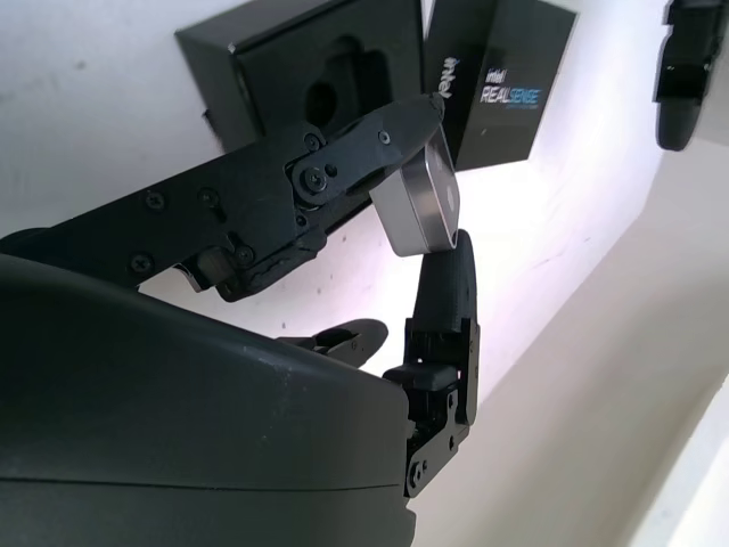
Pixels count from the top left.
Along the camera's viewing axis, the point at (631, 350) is 98.3 cm out.
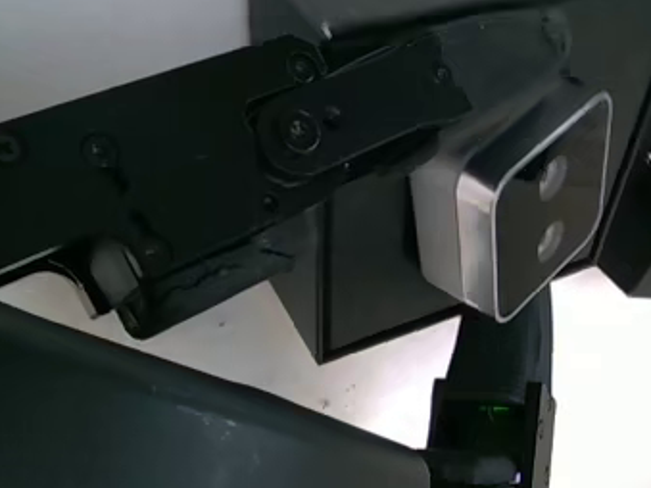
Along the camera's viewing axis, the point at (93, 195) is 8.3 cm out.
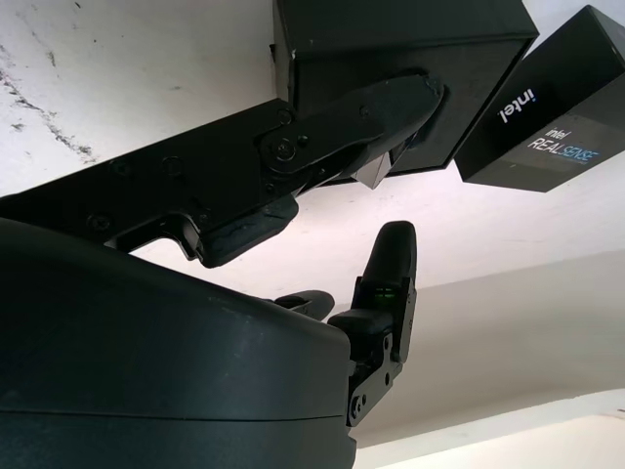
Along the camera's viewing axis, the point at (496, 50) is 13.0 cm out.
